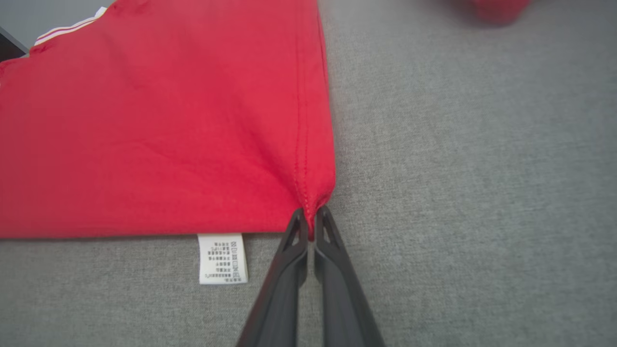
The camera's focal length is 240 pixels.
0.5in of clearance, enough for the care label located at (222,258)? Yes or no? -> No
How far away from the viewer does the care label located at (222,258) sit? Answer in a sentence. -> The care label located at (222,258) has a depth from the camera of 11.7cm.
